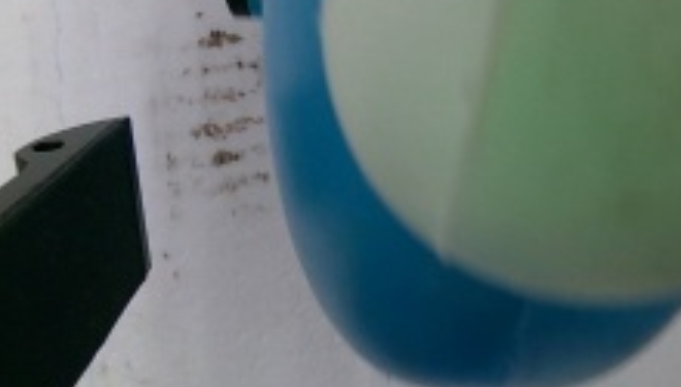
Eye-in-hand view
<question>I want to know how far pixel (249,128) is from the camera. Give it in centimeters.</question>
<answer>I'd say 26.2 cm.</answer>
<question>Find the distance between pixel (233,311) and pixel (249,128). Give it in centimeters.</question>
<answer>Close to 7.2 cm.</answer>
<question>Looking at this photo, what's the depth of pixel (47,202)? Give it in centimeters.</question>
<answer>It's roughly 8.1 cm from the lens.</answer>
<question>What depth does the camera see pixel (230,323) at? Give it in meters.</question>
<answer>0.273 m from the camera.</answer>
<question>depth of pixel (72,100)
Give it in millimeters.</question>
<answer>Estimated at 266 mm.</answer>
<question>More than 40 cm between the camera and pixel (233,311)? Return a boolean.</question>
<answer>false</answer>
